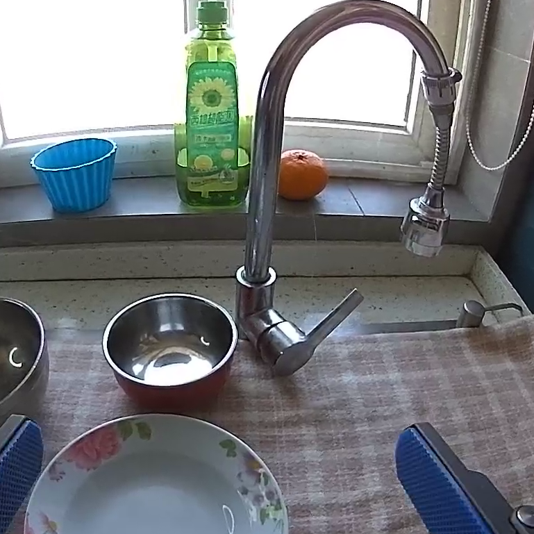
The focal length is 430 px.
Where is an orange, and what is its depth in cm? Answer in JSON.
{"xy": [303, 176], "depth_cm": 50.4}
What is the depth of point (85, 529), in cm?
26.5
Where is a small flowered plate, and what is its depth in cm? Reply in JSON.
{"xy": [155, 533], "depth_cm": 27.4}
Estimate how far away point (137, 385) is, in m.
0.31
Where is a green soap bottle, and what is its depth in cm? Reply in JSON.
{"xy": [212, 105], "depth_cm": 43.2}
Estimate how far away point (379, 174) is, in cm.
58.9
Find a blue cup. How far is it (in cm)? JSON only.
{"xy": [74, 173], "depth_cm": 47.1}
